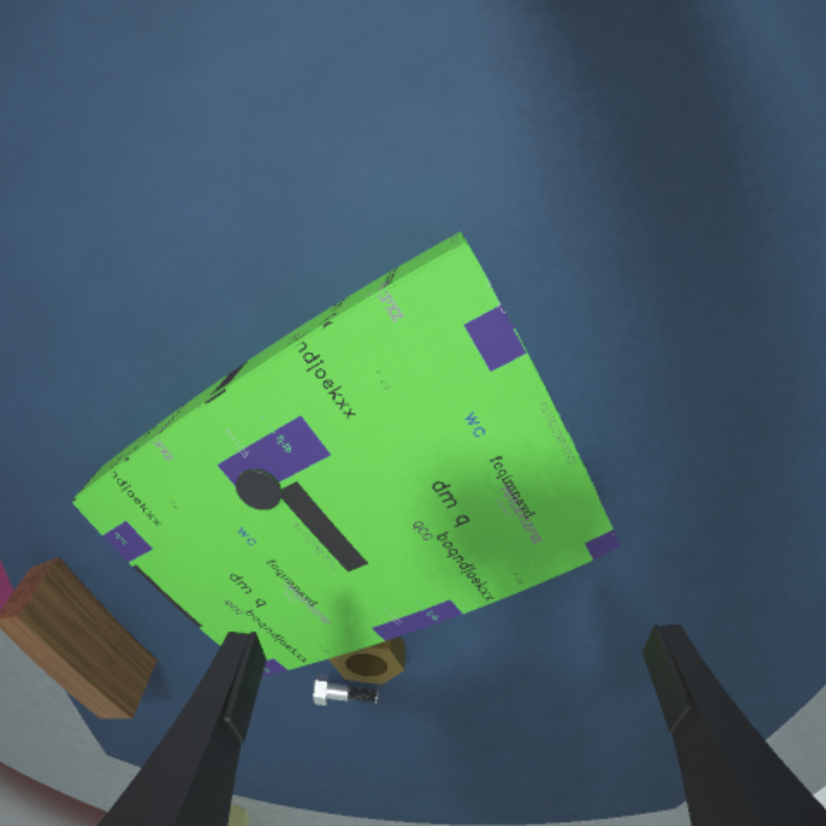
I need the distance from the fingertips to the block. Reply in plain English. Measured at the fingertips, my distance to the block is 282 millimeters.
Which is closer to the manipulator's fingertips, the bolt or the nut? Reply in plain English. Weighing the bolt against the nut, the one closer to the hand is the nut.
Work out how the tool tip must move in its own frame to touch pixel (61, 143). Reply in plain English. Along the gripper's own axes, pixel (61, 143) is offset from the fingertips by 164 millimeters to the left, 139 millimeters up and 112 millimeters forward.
